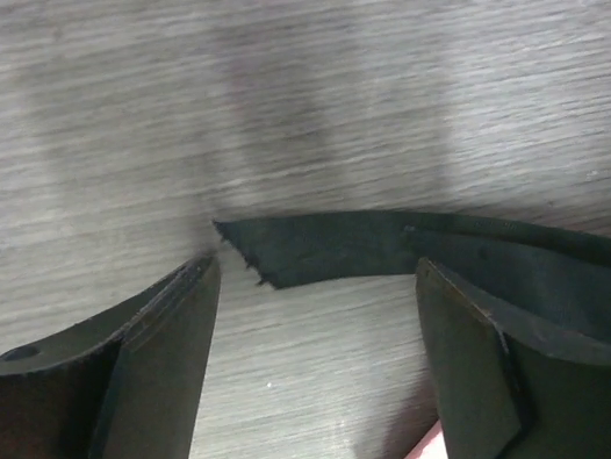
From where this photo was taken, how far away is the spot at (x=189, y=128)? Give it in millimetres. 136 mm
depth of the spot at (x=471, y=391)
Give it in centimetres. 9.5 cm
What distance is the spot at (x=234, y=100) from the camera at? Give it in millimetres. 134 mm
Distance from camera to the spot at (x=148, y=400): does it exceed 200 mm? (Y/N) N
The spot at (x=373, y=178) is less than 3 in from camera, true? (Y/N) N
